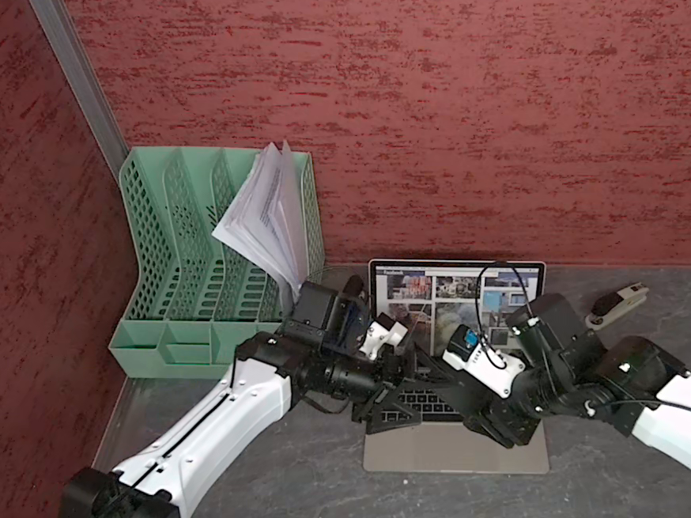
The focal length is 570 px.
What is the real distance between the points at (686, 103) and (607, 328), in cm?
42.5
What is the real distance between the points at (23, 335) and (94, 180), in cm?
31.9
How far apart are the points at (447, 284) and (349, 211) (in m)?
0.305
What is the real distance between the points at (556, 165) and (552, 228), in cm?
16.2
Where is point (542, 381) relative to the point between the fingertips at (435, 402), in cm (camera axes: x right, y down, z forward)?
11.1, -4.3, -14.8
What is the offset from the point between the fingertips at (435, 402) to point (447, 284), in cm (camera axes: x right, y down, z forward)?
2.7, -17.2, 22.4
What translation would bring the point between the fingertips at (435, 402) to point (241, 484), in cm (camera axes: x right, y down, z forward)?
-30.8, 15.6, 16.0
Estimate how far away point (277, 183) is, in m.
0.945
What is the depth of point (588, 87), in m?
0.950
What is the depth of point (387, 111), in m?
0.985
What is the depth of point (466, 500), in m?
0.910
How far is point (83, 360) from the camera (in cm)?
95.6
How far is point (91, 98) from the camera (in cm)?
94.8
